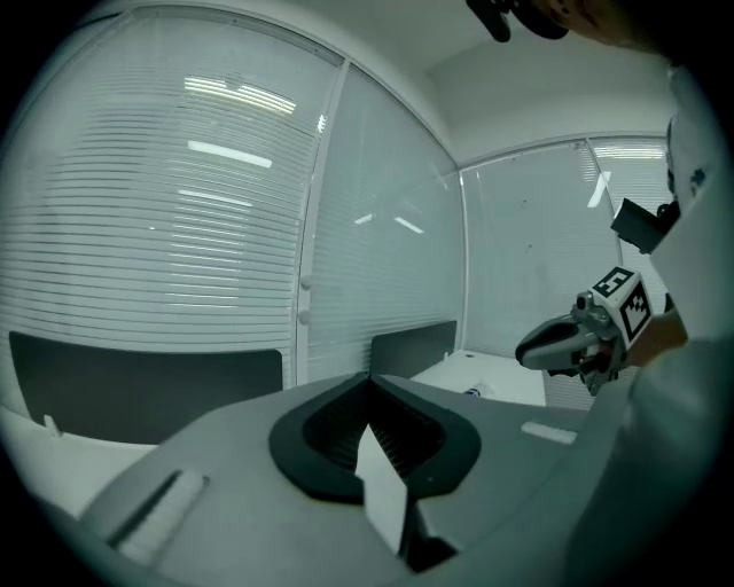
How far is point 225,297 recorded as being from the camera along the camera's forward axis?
33.3 centimetres

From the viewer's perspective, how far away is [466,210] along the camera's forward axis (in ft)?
4.122

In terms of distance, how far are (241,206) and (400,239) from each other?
0.599 meters

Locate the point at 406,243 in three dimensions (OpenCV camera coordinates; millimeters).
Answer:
(181, -213, 760)

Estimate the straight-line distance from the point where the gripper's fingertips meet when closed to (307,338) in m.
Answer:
0.404

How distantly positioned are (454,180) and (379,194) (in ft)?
3.444

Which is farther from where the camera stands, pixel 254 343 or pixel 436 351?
pixel 436 351

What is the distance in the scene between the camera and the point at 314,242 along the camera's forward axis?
480 millimetres

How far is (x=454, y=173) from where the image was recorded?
48.91 inches

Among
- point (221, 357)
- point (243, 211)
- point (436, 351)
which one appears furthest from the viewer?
point (436, 351)

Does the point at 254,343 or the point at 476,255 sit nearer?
the point at 254,343

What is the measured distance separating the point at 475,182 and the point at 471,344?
1333 millimetres

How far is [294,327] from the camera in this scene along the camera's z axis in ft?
1.427

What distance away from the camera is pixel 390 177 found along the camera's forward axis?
2.280 ft

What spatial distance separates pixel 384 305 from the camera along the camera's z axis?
0.671 meters

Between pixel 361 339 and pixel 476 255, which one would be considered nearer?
pixel 361 339

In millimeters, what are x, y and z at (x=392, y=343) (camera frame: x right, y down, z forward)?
(99, 203, 641)

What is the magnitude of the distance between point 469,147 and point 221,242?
6.402 ft

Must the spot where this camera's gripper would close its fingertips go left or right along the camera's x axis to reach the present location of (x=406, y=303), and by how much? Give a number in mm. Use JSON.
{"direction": "right", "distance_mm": 170}

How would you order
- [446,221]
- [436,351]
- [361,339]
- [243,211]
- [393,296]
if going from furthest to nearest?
1. [446,221]
2. [436,351]
3. [393,296]
4. [361,339]
5. [243,211]

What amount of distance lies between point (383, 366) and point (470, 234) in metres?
1.232

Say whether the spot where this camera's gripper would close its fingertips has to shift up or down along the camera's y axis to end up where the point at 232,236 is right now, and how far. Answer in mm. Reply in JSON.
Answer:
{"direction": "up", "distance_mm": 180}

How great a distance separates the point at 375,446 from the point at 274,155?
0.838 meters

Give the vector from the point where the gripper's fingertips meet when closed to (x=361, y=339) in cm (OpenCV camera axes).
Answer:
(-2.5, 12.1, 48.6)

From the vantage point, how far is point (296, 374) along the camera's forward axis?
430mm

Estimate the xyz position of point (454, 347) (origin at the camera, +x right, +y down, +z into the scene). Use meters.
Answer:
(0.631, 0.414, 1.132)

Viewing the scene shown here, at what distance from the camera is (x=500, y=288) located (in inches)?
41.34
